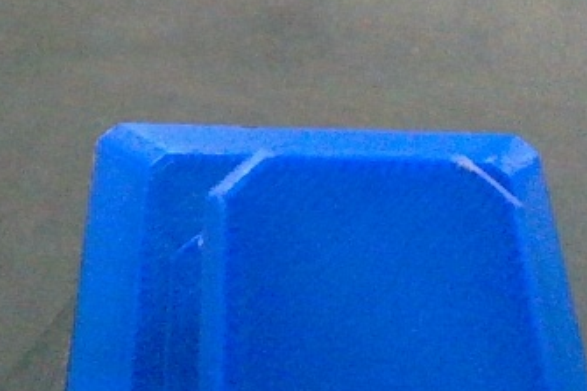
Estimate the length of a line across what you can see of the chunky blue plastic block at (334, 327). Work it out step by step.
True size: about 4.6 cm
Edge pixels: (74, 327), (577, 327)
Apparent size = 577 - 74 = 503 px
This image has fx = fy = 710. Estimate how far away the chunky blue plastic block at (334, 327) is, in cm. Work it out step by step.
Depth = focal length * true size / apparent size = 710 * 4.6 / 503 = 6.5 cm
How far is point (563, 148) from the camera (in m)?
0.554
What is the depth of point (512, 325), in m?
0.064
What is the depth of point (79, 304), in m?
0.066
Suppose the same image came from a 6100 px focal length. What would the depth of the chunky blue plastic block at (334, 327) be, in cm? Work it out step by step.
Depth = focal length * true size / apparent size = 6100 * 4.6 / 503 = 55.8 cm
